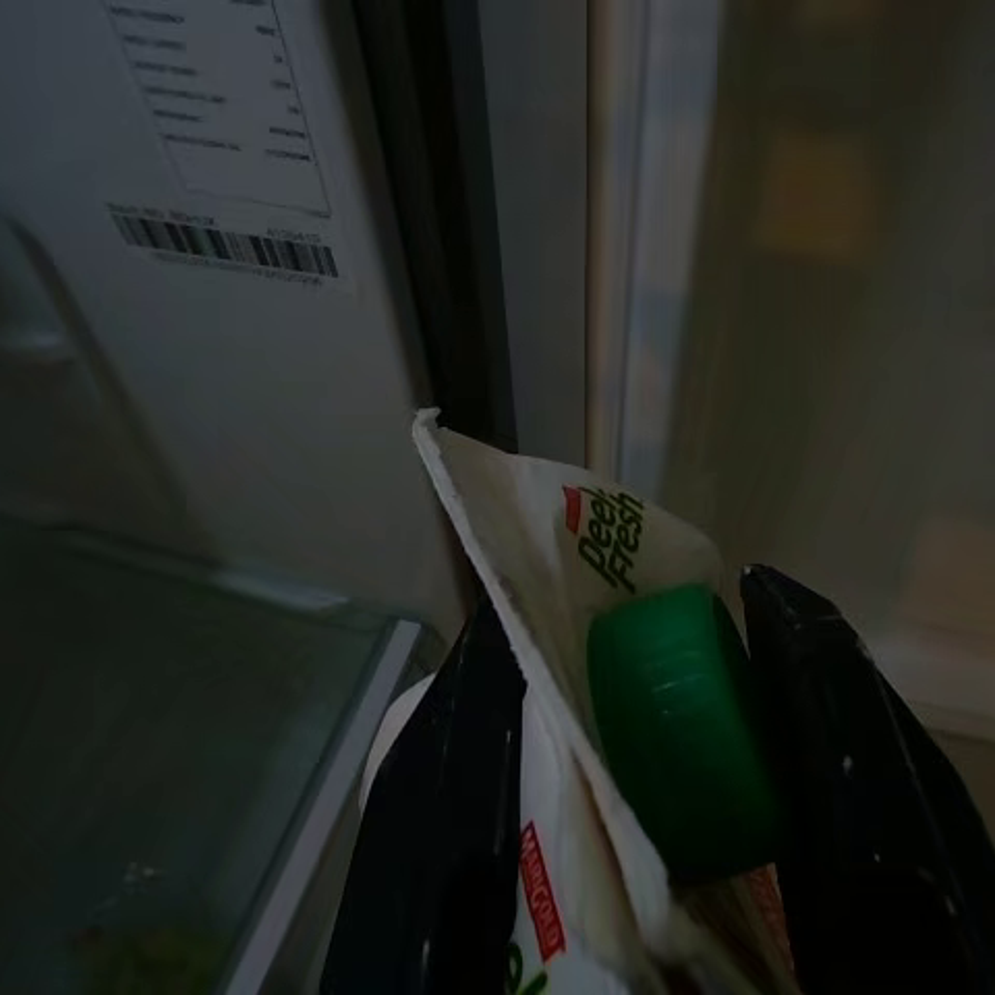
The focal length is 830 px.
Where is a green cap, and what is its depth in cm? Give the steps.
Position in the image: (678, 714)
Edge pixels: (645, 596), (721, 878)
Apparent size = sqrt((721 - 645)^2 + (878 - 596)^2) = 292 px
True size ≈ 2.8 cm
Depth = focal length * true size / apparent size = 830 * 2.8 / 292 = 8.0 cm
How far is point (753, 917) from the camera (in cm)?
8.1
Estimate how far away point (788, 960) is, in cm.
7.8
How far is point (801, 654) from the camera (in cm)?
7.9
